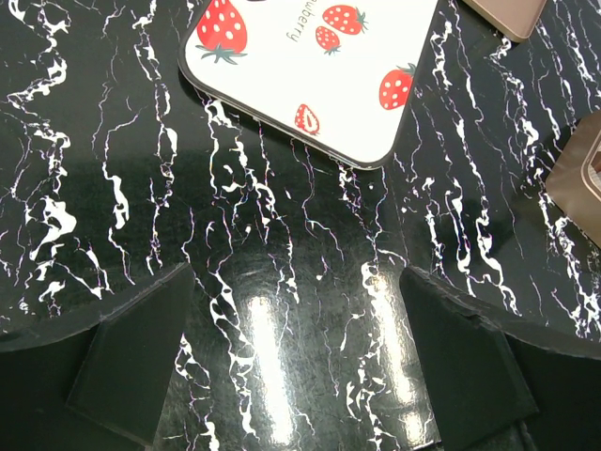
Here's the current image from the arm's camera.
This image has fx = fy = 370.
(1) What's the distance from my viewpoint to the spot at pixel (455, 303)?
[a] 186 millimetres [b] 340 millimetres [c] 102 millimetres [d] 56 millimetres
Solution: c
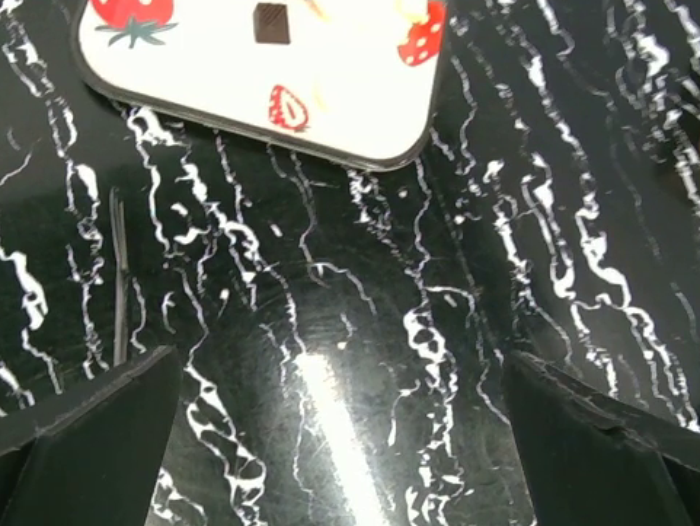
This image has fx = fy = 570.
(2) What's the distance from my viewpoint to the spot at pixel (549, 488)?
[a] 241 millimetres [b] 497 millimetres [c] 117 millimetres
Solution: c
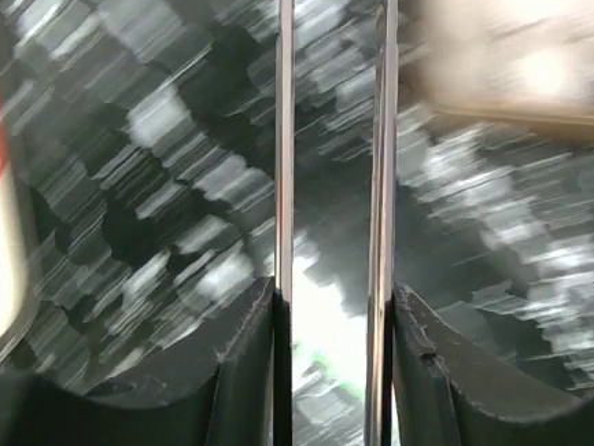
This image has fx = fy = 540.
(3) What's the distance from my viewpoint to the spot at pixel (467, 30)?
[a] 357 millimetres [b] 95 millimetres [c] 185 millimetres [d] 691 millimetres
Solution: a
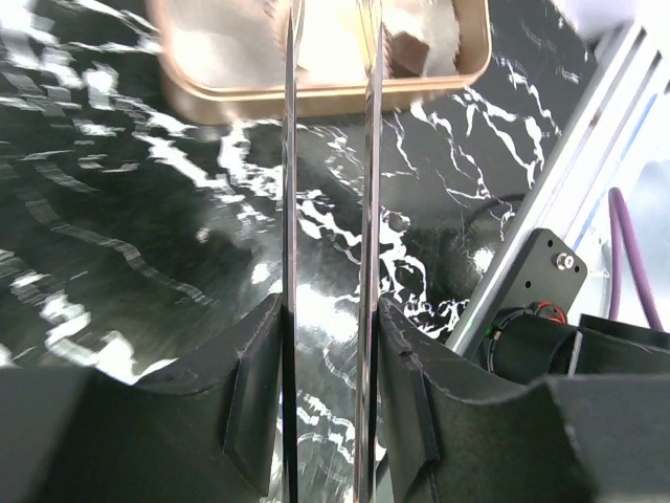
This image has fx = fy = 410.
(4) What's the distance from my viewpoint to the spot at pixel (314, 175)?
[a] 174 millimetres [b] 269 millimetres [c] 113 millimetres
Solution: b
